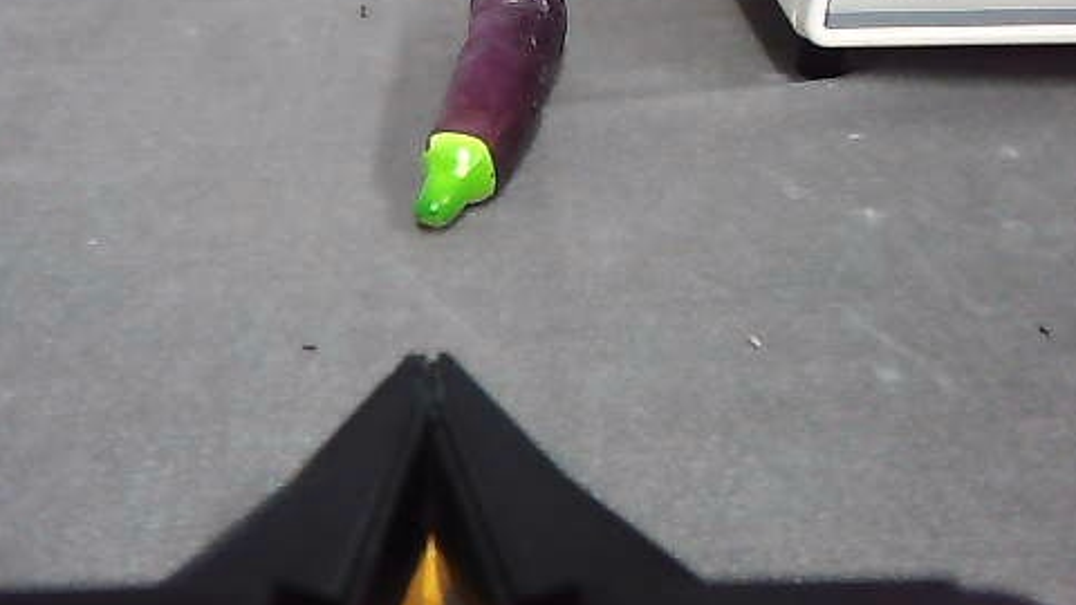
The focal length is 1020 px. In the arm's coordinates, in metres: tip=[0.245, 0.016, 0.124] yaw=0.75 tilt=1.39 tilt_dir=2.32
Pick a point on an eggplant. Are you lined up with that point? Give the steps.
Eggplant: pixel (496, 88)
Where the gripper would land if lowered straight down: below the picture
Gap right in the picture ≈ 0.023 m
Gap up in the picture ≈ 0.256 m
Picture right, in the arm's axes = (cos(yaw), sin(yaw)) = (cos(0.75), sin(0.75)) = (0.732, 0.682)
Picture up, in the arm's axes = (-sin(yaw), cos(yaw)) = (-0.682, 0.732)
Move = gap right × picture right + gap up × picture up = 0.023 × (0.732, 0.682) + 0.256 × (-0.682, 0.732) = (-0.158, 0.203) m
Target = tip + move = (0.245, 0.016) + (-0.158, 0.203) = (0.087, 0.219) m
Length of the move = √((-0.158)² + 0.203²) = 0.257 m
Lined up (within 0.02 m)? 0.257 ≥ 0.02, so no
